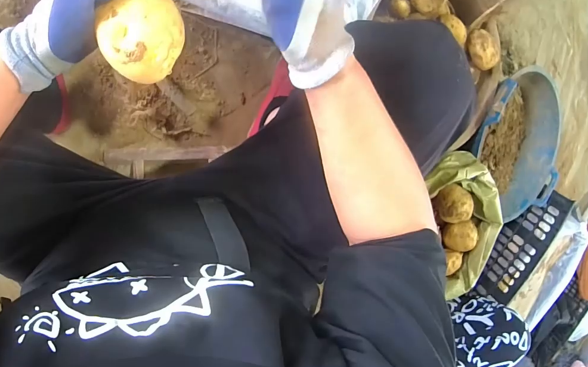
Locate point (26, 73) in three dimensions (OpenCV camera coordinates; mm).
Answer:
(-196, -79, 211)

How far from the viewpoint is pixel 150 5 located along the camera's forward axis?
209 millimetres

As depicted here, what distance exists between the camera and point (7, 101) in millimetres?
213

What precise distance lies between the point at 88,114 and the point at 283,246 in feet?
1.573

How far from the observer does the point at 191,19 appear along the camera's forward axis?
0.616 metres

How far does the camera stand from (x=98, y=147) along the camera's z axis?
2.160 ft

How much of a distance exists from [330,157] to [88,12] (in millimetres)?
235

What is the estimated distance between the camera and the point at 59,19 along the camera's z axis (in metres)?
0.188

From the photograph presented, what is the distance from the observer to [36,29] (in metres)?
0.194

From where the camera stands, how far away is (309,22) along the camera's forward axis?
23.3 cm

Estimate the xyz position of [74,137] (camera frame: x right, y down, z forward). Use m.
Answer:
(-0.437, -0.084, 0.640)

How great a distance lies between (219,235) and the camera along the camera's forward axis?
374 millimetres

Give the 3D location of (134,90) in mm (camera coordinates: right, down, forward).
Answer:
(-302, -177, 637)

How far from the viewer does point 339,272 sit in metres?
0.346

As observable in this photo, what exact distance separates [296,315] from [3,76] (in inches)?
11.54
